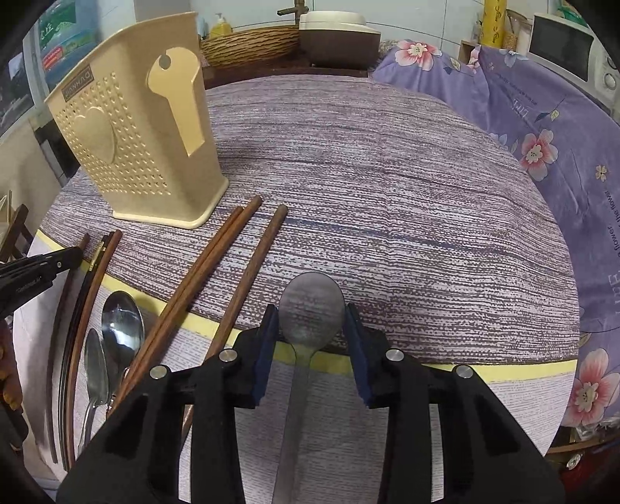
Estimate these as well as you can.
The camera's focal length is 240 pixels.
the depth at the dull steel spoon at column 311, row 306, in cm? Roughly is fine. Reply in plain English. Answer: The z-distance from the camera to the dull steel spoon at column 311, row 306 is 12cm.
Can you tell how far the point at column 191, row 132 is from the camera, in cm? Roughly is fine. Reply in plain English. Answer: The range from the camera to the point at column 191, row 132 is 13cm.
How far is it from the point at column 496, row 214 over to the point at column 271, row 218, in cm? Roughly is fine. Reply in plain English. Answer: Going straight from the point at column 496, row 214 to the point at column 271, row 218 covers 20cm.
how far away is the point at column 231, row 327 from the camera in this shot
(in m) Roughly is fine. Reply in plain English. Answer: Relative to the camera, the point at column 231, row 327 sits at a depth of 0.13m.
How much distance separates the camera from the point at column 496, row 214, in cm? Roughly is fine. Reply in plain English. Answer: From the lens, the point at column 496, row 214 is about 17cm away.
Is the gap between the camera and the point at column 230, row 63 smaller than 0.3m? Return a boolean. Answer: False
